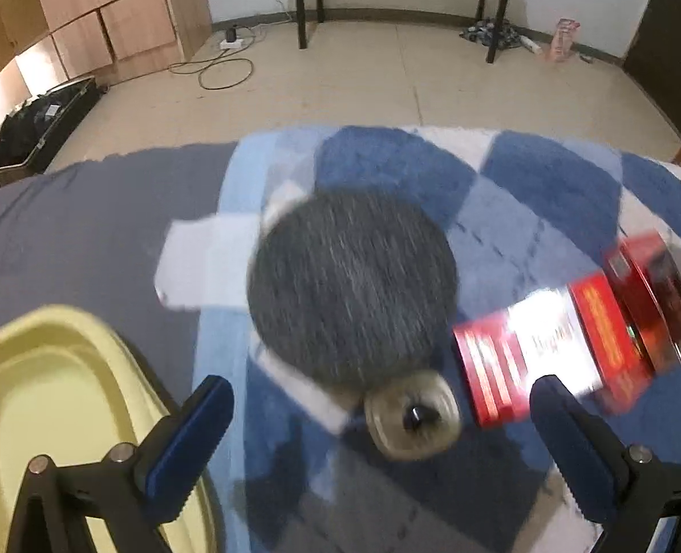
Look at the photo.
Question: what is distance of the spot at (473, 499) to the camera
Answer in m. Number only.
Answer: 0.154

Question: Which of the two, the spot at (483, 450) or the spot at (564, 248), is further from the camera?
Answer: spot at (564, 248)

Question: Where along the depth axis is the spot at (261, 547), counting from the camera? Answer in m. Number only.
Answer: 0.149

